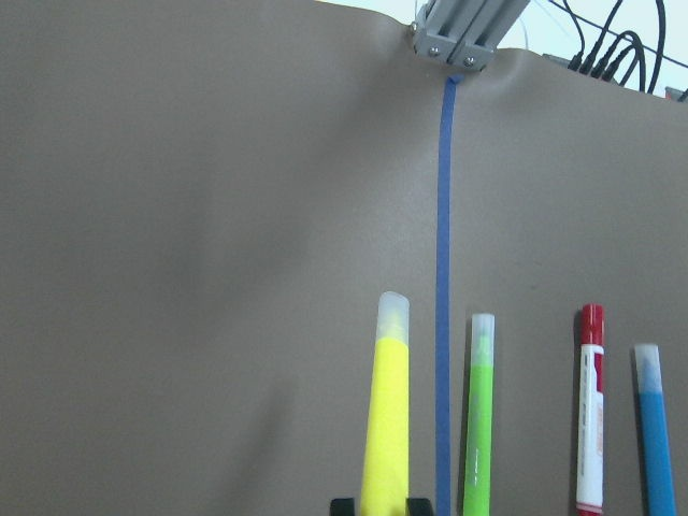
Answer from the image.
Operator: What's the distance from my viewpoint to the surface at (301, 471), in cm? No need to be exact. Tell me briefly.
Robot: The surface at (301, 471) is at a depth of 29cm.
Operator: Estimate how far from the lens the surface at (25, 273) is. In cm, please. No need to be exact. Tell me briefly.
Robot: The surface at (25, 273) lies at roughly 29cm from the camera.
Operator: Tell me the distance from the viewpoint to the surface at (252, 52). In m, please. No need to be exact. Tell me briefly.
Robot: The surface at (252, 52) sits 0.38m from the camera.
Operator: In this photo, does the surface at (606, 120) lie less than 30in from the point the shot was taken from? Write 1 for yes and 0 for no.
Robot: 1
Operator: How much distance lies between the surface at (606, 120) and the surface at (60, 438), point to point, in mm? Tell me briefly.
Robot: The 3D distance between the surface at (606, 120) and the surface at (60, 438) comes to 488mm.
